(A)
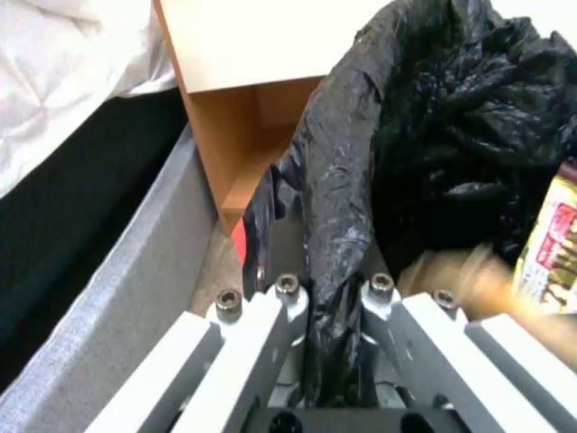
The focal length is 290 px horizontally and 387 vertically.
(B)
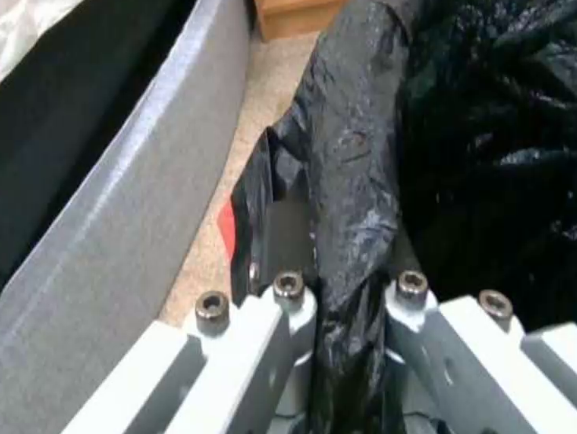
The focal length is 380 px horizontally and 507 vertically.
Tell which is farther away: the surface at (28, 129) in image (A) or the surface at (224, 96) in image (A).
The surface at (224, 96) in image (A)

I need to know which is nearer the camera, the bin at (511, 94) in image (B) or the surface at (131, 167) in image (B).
The bin at (511, 94) in image (B)

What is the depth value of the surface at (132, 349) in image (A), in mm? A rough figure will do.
~437 millimeters

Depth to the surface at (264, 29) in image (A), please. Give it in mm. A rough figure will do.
~445 millimeters

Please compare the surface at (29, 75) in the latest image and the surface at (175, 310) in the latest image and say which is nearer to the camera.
The surface at (29, 75) in the latest image

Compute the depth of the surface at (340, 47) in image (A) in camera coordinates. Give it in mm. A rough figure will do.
~435 millimeters

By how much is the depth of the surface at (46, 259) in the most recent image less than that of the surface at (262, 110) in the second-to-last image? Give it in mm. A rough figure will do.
432 millimeters

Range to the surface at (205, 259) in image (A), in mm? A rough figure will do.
~660 millimeters

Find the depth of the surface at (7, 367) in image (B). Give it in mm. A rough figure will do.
~380 millimeters

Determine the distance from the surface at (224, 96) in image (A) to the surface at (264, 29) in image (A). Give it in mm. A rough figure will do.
~238 millimeters

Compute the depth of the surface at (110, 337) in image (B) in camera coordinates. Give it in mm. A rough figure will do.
~491 millimeters

